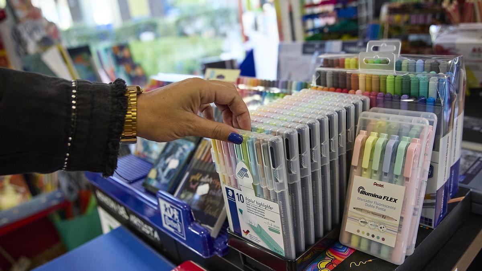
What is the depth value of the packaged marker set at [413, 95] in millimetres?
568
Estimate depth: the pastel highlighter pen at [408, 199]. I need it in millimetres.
508
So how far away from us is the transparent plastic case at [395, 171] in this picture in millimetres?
507
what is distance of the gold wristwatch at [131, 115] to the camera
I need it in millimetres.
502
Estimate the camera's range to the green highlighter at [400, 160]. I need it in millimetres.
501
